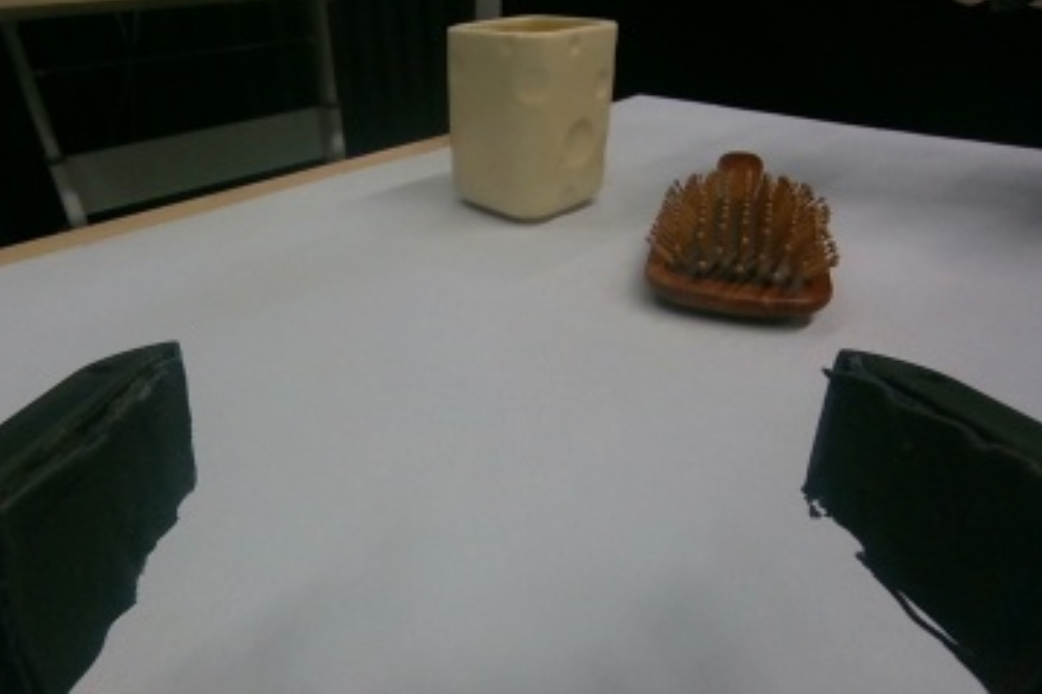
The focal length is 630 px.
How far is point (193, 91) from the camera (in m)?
1.769
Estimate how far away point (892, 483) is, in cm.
7.7
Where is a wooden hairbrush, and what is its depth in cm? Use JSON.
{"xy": [741, 259], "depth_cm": 28.7}
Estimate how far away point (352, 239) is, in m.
0.397
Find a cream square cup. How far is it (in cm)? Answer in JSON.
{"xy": [532, 62], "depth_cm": 34.9}
